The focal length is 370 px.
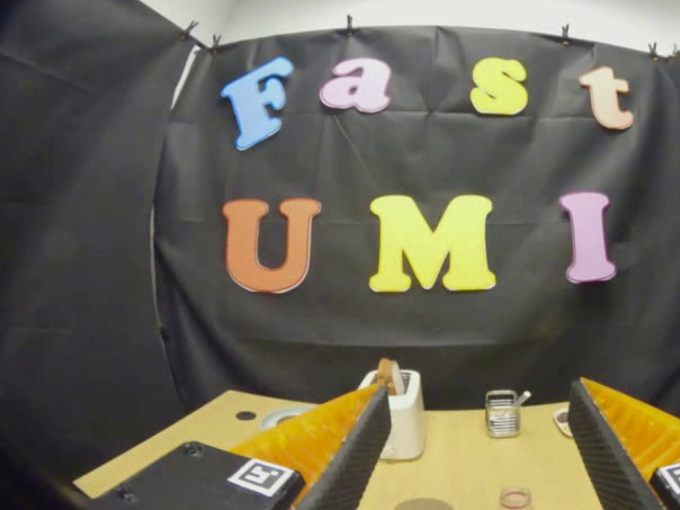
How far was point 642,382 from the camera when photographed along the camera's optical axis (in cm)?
77.9

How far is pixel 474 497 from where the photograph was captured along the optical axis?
0.451 meters

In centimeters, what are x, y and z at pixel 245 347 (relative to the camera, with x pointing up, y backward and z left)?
(-30.8, -107.1, 30.3)

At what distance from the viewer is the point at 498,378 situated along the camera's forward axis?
0.887m

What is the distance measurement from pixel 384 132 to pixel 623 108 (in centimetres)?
80.3

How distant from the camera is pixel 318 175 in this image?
3.528ft

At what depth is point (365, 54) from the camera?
1099 millimetres

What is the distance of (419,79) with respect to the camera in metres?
1.039

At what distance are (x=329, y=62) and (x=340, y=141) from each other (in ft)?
1.218

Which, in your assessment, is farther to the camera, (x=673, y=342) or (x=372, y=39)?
(x=372, y=39)

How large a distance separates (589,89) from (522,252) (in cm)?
69.6

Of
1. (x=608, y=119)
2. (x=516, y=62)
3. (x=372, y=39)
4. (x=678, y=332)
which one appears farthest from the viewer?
(x=372, y=39)

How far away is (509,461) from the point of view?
21.35 inches

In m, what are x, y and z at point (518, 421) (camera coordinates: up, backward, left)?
(-0.419, -0.647, -0.345)

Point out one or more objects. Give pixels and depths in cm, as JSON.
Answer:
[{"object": "small metal rack", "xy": [501, 412], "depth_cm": 67.2}, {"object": "wooden table", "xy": [468, 467], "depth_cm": 54.7}, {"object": "white holder", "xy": [403, 412], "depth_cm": 61.7}]

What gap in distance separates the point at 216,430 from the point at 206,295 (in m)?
0.487

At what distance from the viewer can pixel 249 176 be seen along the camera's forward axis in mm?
1133

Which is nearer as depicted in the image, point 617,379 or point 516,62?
point 617,379
